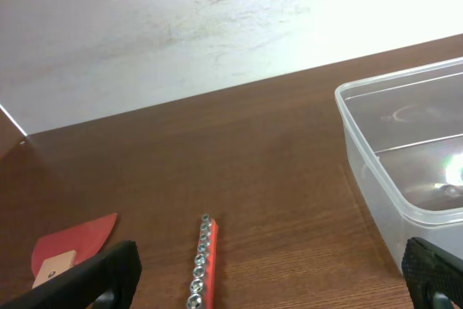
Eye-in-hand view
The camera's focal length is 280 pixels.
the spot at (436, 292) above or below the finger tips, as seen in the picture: Below.
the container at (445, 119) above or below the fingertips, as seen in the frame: Above.
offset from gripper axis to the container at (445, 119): Right 0.202m, down 0.033m.
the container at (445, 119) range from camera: 0.325m.
